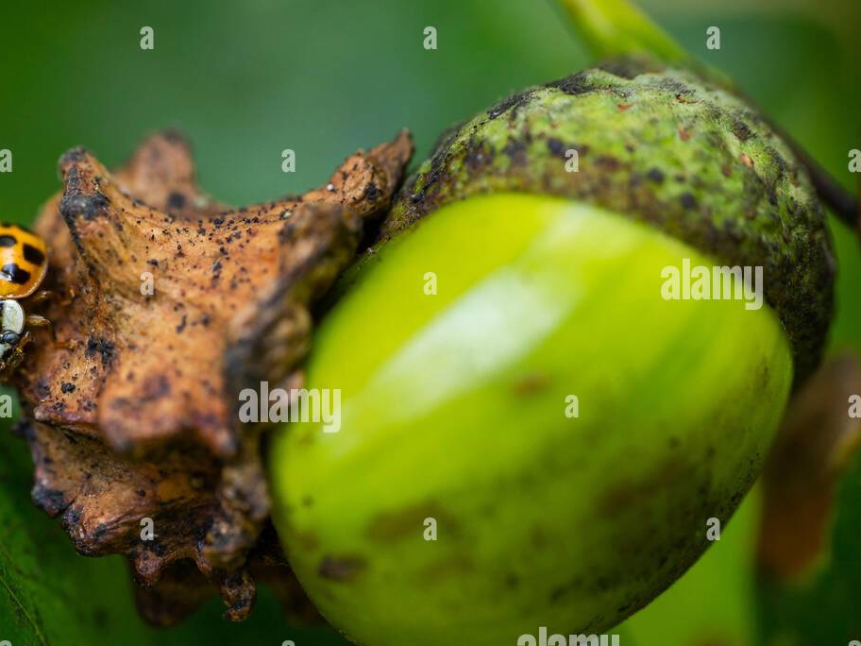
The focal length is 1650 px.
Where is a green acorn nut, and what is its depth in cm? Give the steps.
Pixel: (554, 366)
Edge pixels: (352, 637), (745, 106)
Apparent size = √((745 − 352)² + (637 − 106)²) = 661 px
Physical size ≈ 2.5 cm
Depth = focal length × physical size ÷ apparent size = 1650 × 2.5 ÷ 661 = 6.2 cm
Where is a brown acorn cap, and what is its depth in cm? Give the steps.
Pixel: (652, 177)
Edge pixels: (449, 129), (829, 236)
Apparent size = √((829 − 449)² + (236 − 129)²) = 395 px
Physical size ≈ 1.5 cm
Depth = focal length × physical size ÷ apparent size = 1650 × 1.5 ÷ 395 = 6.3 cm
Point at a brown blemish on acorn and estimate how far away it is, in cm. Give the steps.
Pixel: (179, 360)
Edge pixels: (143, 614), (187, 146)
Apparent size = √((187 − 143)² + (614 − 146)²) = 470 px
Physical size ≈ 1.9 cm
Depth = focal length × physical size ÷ apparent size = 1650 × 1.9 ÷ 470 = 6.7 cm
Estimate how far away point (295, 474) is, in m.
0.063
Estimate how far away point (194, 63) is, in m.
0.105
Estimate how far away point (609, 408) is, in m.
0.061
